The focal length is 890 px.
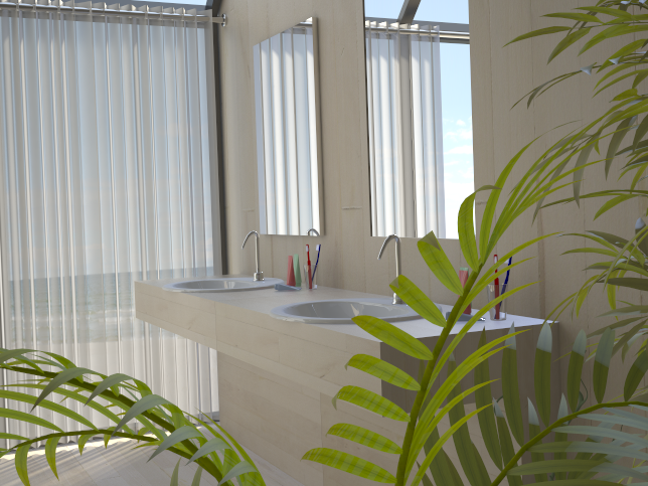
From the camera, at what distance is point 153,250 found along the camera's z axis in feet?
14.3

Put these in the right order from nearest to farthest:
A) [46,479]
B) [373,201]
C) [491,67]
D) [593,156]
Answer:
[593,156] → [491,67] → [373,201] → [46,479]

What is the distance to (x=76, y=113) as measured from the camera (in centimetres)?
418

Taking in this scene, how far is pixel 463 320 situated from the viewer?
7.74 ft

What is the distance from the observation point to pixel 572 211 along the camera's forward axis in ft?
7.34

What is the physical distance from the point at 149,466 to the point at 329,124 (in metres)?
1.68

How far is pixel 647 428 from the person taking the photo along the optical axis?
2.74 feet

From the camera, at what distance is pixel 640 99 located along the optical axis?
1107 millimetres

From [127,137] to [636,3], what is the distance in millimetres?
3405

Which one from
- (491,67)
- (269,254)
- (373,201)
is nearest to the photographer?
(491,67)

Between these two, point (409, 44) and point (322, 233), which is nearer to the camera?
point (409, 44)

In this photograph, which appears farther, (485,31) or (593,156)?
(485,31)

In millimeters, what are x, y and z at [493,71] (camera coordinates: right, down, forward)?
(479, -484, 2503)

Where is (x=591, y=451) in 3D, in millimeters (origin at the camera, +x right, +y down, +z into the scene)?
(242, 189, 808)

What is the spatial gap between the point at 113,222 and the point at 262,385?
1094mm

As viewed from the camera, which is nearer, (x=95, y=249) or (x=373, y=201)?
(x=373, y=201)

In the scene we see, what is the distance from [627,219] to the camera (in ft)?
6.79

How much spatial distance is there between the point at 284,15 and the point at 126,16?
911 millimetres

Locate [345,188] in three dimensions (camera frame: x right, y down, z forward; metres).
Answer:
(0.08, -0.21, 3.38)

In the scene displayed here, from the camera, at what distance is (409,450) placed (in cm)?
71

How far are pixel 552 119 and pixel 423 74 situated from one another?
0.66m

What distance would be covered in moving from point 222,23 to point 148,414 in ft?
13.1

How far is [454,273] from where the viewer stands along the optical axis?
621 millimetres
